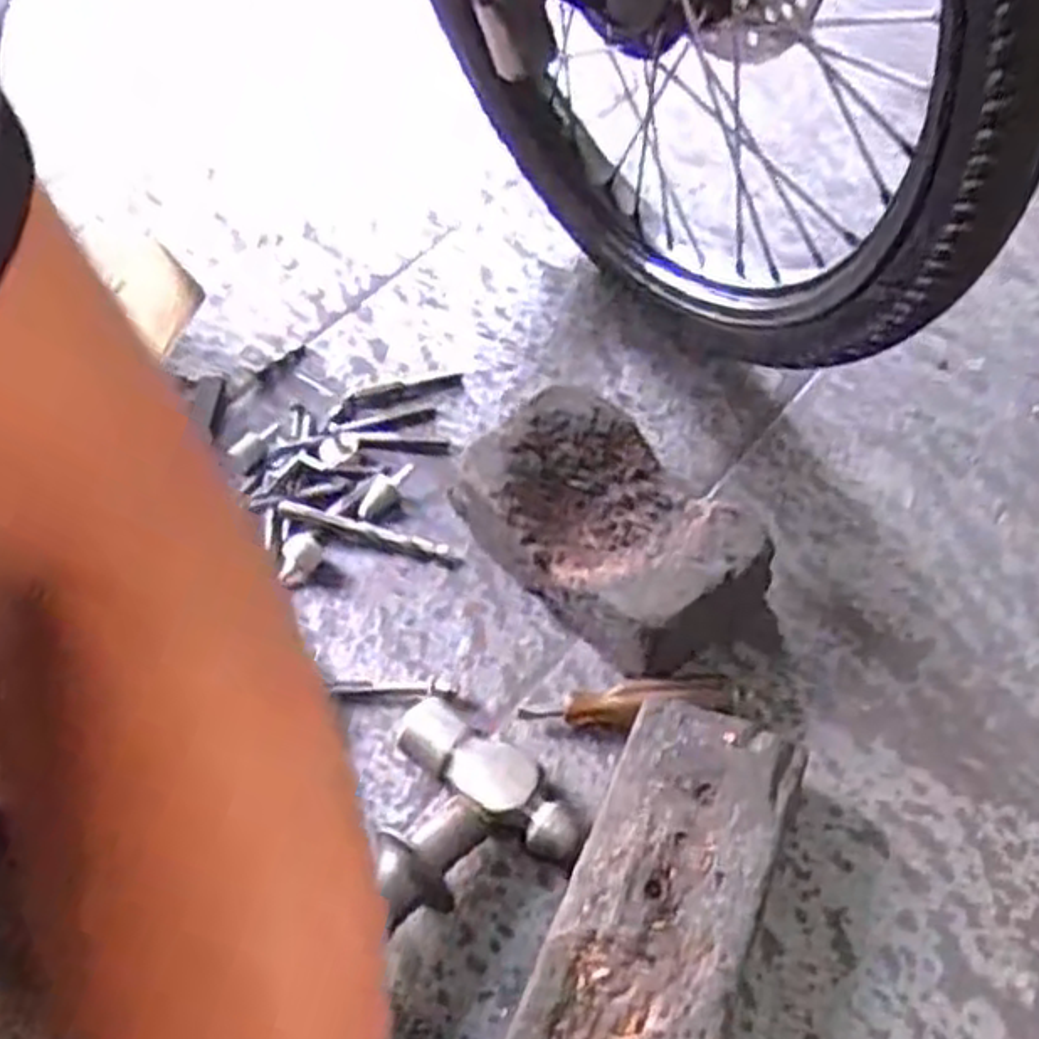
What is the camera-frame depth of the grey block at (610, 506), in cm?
61.0
